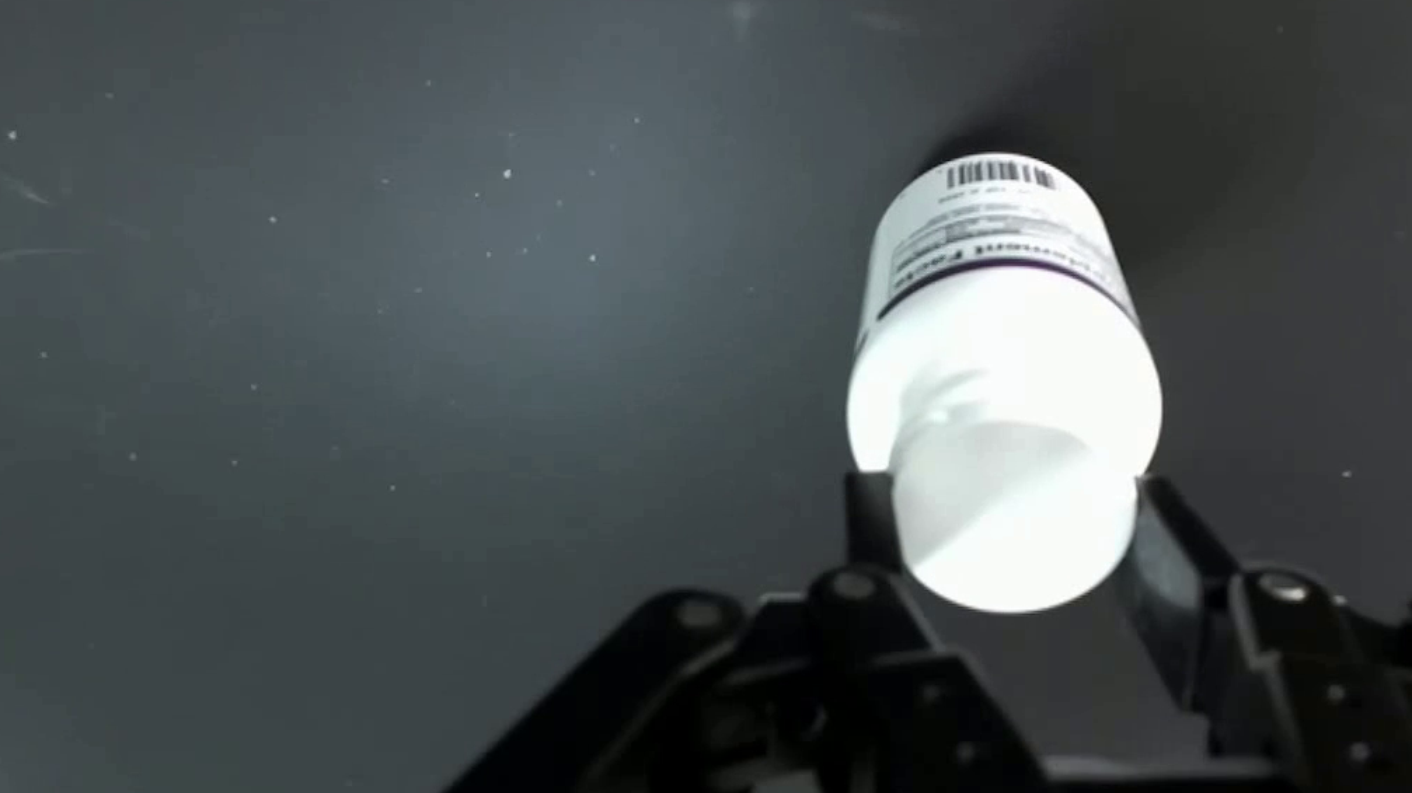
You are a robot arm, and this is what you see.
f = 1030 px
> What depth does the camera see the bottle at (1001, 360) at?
About 16cm.
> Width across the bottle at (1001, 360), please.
About 5cm.
